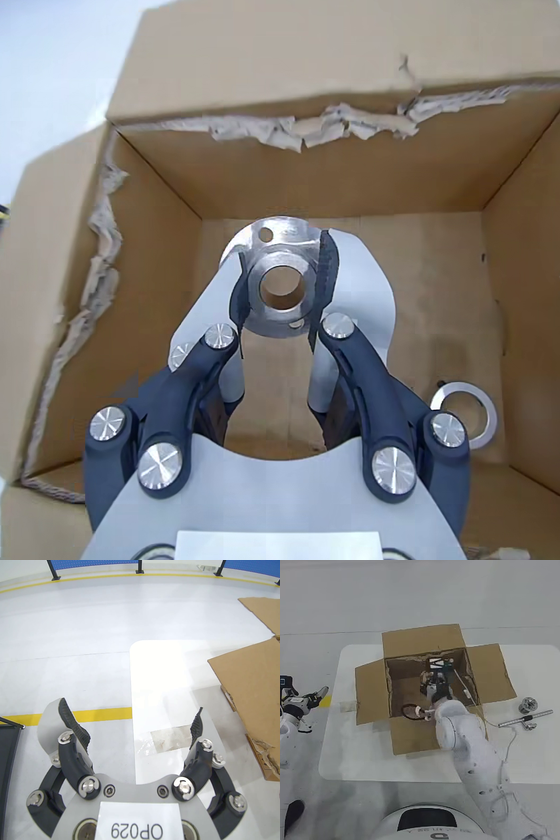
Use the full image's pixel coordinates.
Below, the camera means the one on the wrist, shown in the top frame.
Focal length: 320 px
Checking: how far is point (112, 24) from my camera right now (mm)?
1600 mm
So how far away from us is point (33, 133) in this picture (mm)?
1496 mm
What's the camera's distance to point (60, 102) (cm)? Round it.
151 cm
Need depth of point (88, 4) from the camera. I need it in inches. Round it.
68 in
